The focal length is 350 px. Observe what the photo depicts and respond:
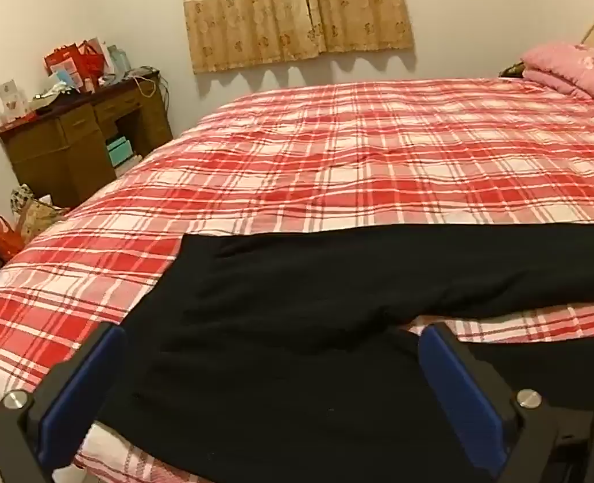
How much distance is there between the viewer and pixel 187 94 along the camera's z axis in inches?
96.57

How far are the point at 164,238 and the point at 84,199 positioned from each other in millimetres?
1610

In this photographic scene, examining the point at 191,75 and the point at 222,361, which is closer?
the point at 222,361

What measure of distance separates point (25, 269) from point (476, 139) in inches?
34.64

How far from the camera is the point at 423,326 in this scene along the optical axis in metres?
0.299

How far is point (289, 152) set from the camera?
728mm

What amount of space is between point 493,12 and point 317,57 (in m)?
1.342

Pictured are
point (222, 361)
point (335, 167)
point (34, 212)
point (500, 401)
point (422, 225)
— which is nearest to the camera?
point (500, 401)

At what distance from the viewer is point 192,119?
100.89 inches

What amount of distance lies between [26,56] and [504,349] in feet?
8.949

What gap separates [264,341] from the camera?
0.303 meters

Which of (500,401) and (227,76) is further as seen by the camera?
(227,76)

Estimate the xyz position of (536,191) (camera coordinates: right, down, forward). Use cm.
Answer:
(38.2, -7.3, 46.1)

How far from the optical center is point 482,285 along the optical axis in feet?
1.012

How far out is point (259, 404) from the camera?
0.254 m

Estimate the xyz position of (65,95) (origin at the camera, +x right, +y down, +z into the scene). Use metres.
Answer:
(-1.382, -0.871, 1.649)

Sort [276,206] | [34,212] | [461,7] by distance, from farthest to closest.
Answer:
[461,7] > [34,212] > [276,206]

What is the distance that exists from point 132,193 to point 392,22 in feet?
6.926

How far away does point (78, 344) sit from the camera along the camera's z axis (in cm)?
30.4

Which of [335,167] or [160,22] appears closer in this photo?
[335,167]

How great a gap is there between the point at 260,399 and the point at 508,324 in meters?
0.233

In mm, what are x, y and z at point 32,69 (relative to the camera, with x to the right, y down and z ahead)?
(-1767, -1147, 1659)

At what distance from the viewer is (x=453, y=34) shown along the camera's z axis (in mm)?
1927
